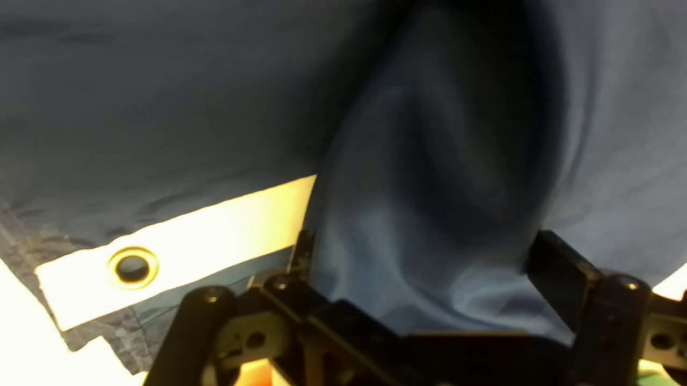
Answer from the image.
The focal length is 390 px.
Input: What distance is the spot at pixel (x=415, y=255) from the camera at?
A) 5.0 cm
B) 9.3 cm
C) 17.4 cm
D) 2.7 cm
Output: C
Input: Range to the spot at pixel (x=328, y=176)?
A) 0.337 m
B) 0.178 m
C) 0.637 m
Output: B
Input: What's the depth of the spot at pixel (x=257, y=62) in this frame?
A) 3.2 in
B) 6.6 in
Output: B
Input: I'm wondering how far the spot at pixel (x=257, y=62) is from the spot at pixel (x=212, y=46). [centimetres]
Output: 1.9 cm
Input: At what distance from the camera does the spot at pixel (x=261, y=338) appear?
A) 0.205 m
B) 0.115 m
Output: B
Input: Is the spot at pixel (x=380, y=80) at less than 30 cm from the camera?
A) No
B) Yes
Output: B
